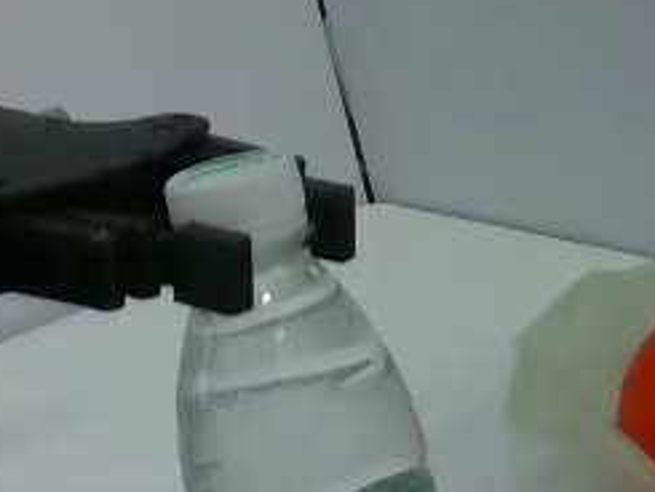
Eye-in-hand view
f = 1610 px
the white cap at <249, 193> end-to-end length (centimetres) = 3.1
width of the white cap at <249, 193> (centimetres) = 1.9
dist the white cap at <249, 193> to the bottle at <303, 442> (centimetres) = 5.9
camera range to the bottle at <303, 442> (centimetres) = 37.4
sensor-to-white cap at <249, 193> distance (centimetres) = 36.6
